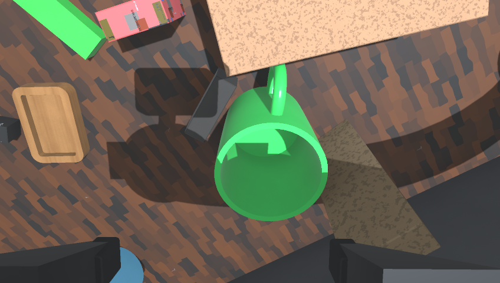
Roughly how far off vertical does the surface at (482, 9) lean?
about 90°
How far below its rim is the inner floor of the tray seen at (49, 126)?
about 0.8 centimetres
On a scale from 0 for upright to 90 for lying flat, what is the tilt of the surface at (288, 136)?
about 90°
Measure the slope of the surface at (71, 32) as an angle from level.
about 0°
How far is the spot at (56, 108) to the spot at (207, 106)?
about 15.7 centimetres
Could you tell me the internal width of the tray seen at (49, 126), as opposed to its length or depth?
about 3.9 centimetres
